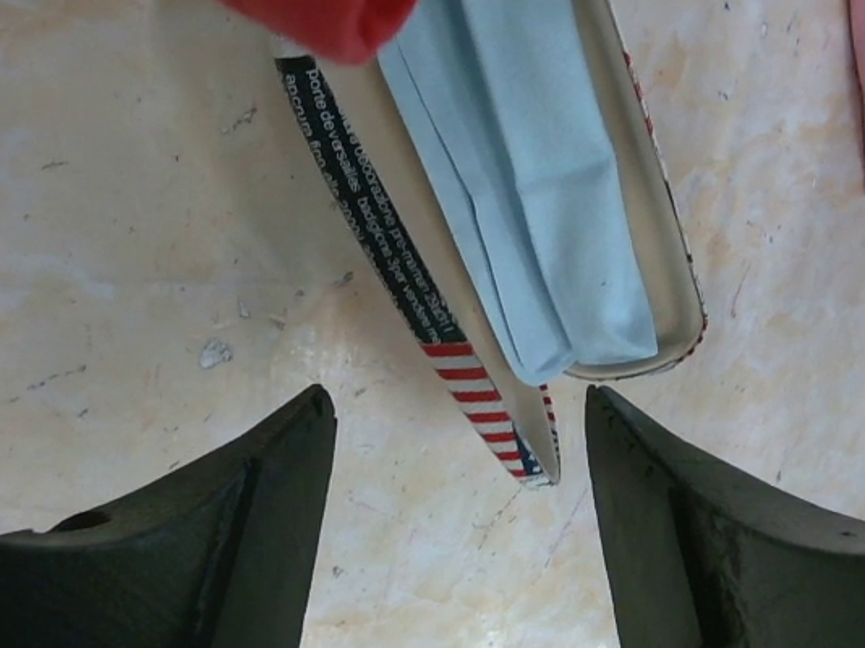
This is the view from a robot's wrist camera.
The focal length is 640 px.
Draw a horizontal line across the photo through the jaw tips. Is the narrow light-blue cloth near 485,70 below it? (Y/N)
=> N
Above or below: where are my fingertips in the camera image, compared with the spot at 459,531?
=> above
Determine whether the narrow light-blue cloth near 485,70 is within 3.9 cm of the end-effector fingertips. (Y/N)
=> N
